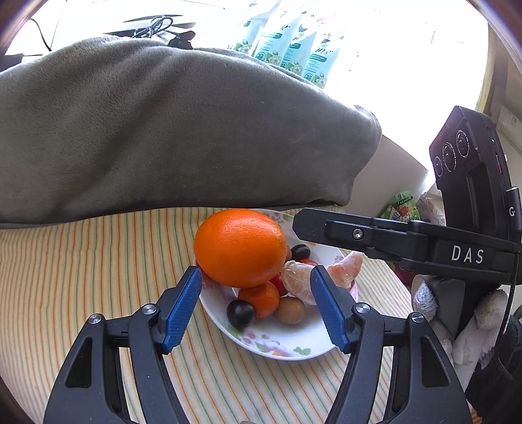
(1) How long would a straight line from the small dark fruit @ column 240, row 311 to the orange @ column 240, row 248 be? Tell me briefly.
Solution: Estimated: 50 millimetres.
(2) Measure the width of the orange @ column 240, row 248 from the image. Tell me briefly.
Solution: Close to 73 millimetres.
